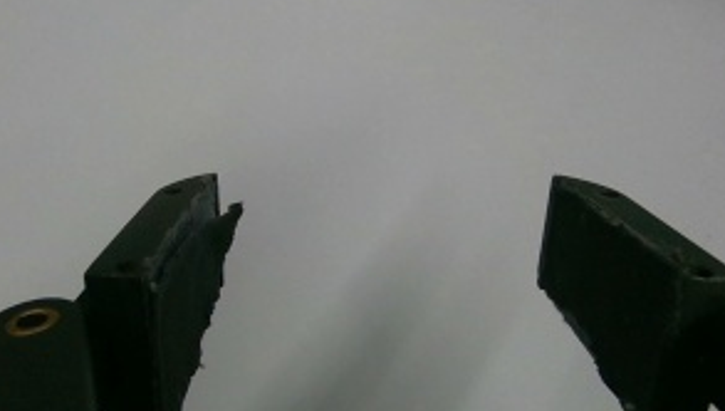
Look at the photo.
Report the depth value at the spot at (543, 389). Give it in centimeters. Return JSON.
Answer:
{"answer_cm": 16.8}
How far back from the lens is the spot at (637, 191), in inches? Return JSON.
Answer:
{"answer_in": 8.3}
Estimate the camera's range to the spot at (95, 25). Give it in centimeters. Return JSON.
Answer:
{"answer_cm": 22.0}
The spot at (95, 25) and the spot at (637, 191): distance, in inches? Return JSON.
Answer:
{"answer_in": 9.1}
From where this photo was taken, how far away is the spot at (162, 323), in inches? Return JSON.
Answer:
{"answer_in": 2.8}
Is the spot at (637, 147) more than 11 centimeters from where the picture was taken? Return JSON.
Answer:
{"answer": true}
